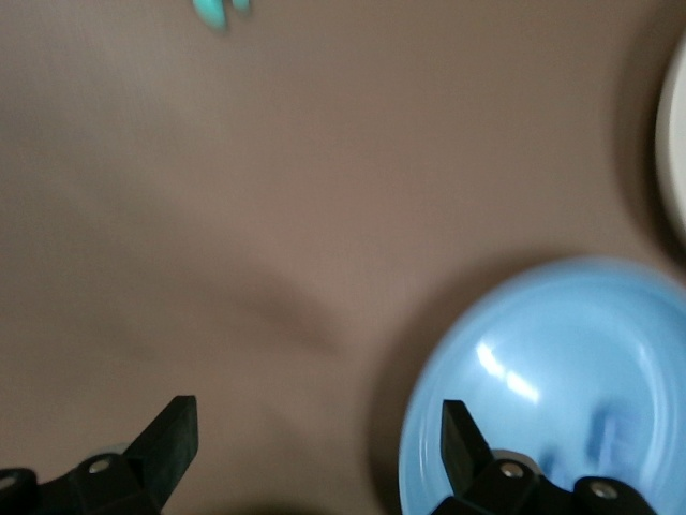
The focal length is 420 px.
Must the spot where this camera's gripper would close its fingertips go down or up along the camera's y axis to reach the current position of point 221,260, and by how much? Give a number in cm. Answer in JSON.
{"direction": "up", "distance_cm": 6.3}

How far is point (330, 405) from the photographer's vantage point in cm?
21.5

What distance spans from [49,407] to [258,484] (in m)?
0.107

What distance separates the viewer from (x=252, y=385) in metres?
0.208

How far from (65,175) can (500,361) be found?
234mm

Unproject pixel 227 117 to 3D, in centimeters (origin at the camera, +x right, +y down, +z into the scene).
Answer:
(-5.6, -6.8, 19.4)

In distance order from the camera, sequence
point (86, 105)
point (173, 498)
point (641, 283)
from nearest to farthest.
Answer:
point (86, 105) → point (173, 498) → point (641, 283)

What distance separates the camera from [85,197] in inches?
7.39

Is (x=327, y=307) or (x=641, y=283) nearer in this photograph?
(x=327, y=307)

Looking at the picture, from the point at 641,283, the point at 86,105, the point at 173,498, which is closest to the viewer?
the point at 86,105

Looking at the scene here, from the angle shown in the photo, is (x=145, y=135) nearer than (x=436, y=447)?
Yes

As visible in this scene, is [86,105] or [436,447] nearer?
[86,105]

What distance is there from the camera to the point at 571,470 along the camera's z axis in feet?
0.780

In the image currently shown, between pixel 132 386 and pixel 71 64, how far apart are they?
0.149 meters

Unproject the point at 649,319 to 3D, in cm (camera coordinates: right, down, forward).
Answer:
(17.4, 3.3, 23.7)

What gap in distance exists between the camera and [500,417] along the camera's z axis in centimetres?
22.9

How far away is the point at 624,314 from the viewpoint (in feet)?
0.770

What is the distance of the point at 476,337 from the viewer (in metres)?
0.222

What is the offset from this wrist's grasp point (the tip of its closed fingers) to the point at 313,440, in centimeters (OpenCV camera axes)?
(-0.7, 3.0, 5.1)

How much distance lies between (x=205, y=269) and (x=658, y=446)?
279 millimetres

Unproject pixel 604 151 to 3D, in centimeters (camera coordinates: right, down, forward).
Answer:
(14.2, -6.1, 22.8)

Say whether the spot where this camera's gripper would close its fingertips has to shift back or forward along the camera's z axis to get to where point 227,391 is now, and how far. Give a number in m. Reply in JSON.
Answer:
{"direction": "forward", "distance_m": 0.042}

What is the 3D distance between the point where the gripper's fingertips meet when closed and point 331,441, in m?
0.061

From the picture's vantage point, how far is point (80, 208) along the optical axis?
7.40 inches

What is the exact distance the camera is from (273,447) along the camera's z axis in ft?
0.696

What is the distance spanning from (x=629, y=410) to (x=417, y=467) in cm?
13.4

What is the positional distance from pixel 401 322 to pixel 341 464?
0.081 meters
